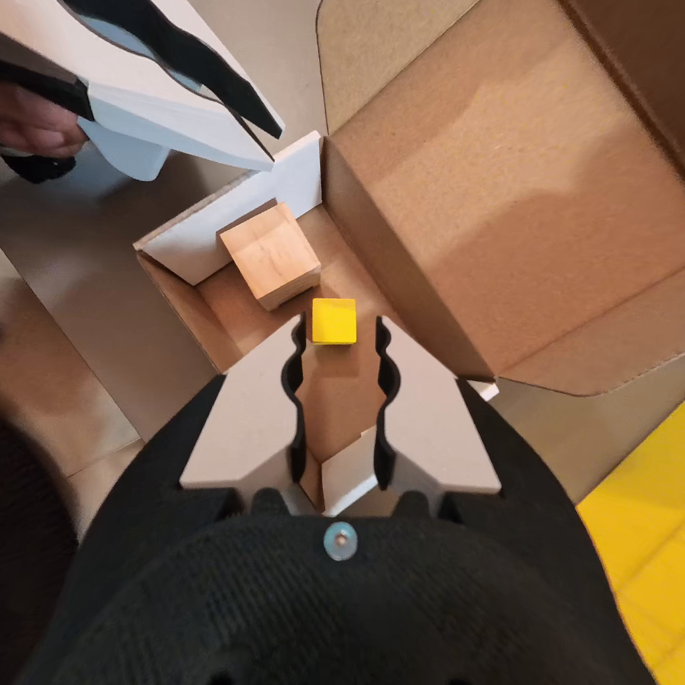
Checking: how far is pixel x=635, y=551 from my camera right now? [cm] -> 15.1 cm
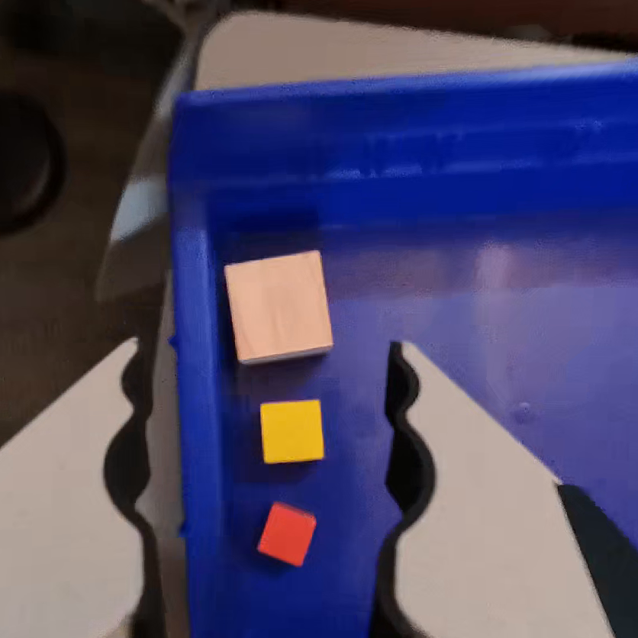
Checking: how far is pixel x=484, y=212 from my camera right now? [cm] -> 29.5 cm
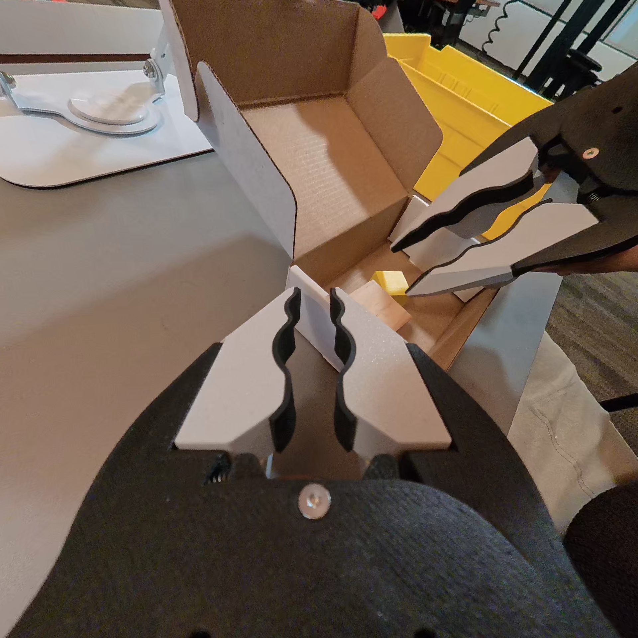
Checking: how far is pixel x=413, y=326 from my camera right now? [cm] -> 22.8 cm
